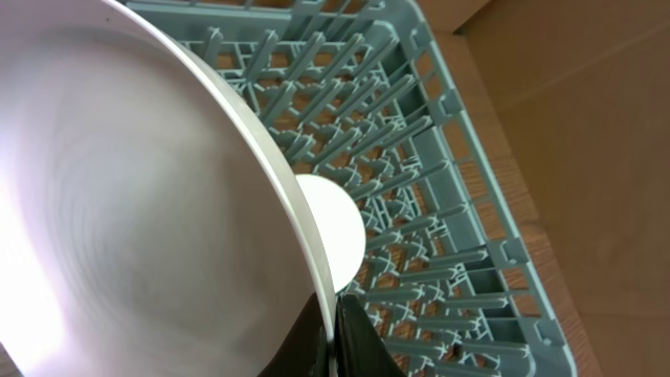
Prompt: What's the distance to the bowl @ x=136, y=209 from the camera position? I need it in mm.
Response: 132 mm.

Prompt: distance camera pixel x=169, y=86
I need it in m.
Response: 0.103 m.

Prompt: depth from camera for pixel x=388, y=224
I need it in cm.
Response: 39.2 cm.

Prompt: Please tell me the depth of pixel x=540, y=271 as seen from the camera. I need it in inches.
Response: 21.1 in.

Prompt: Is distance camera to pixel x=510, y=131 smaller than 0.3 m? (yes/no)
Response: No.

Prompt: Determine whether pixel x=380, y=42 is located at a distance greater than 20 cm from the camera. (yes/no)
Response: Yes.

